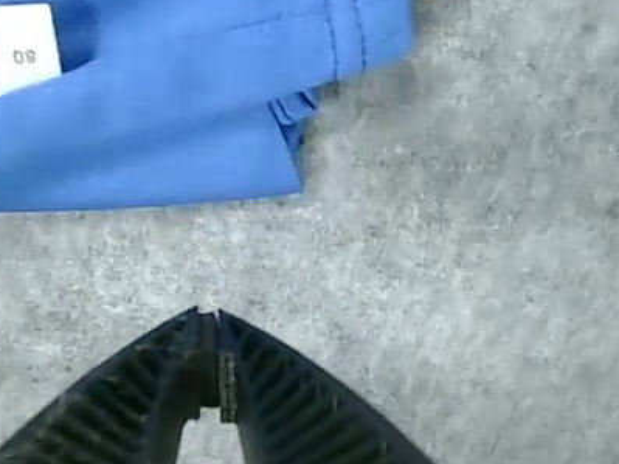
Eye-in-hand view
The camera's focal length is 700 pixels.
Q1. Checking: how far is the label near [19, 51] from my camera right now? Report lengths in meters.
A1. 0.151 m

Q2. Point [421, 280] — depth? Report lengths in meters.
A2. 0.177 m

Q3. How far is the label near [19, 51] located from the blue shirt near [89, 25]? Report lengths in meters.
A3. 0.016 m

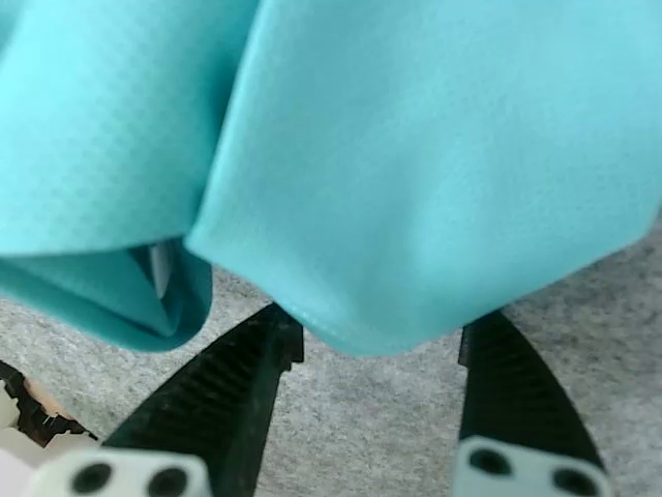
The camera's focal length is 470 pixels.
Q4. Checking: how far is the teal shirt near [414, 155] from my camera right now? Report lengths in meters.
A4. 0.076 m

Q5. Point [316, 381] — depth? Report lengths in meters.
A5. 0.162 m

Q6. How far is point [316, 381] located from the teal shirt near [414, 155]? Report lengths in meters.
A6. 0.107 m

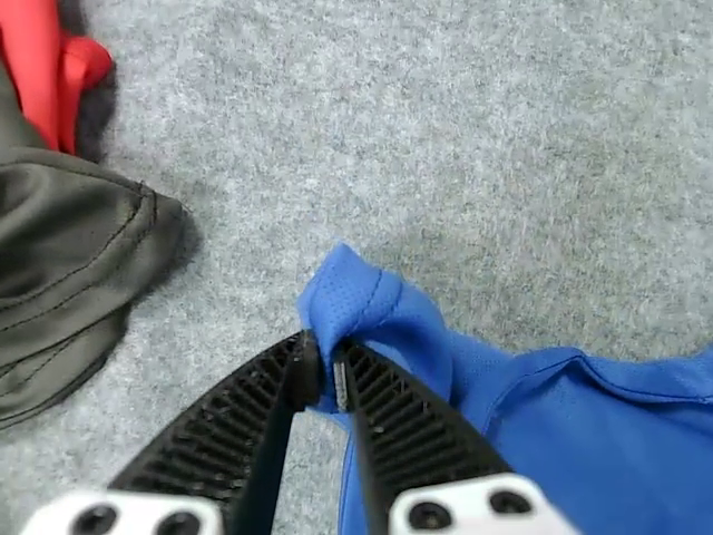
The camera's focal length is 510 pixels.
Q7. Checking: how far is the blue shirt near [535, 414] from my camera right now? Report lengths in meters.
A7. 0.166 m

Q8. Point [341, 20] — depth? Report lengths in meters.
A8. 0.208 m

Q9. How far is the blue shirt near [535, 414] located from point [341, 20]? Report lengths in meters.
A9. 0.167 m

